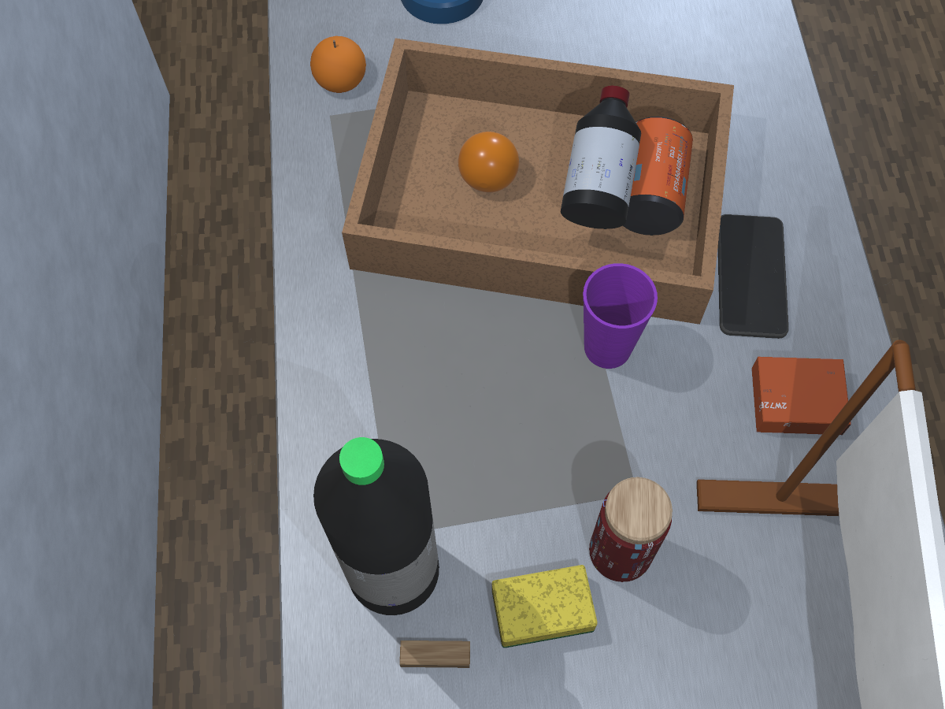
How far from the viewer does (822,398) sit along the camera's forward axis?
3.553 feet

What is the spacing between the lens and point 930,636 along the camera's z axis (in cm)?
67.2

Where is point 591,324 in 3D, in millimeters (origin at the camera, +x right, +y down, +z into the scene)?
(115, -28, 1050)

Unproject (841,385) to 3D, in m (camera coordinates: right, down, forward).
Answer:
(0.369, 0.031, 1.089)

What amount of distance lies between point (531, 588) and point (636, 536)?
0.138m

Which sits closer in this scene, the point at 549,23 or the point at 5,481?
the point at 5,481

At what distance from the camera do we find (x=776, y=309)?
1150 millimetres

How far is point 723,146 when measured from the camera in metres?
1.159

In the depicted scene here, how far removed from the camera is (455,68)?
4.049 feet

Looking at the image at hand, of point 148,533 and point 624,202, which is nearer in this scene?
point 624,202

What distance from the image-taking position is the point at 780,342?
3.750 ft

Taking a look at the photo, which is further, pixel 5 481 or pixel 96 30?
pixel 96 30

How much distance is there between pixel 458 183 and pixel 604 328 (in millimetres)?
292

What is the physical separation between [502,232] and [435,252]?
0.113 meters

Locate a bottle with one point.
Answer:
(379, 524)

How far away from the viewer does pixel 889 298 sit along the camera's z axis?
1930 mm

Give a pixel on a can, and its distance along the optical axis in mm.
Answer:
(660, 176), 1141 mm

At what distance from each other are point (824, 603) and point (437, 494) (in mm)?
381

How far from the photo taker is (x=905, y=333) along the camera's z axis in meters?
1.899
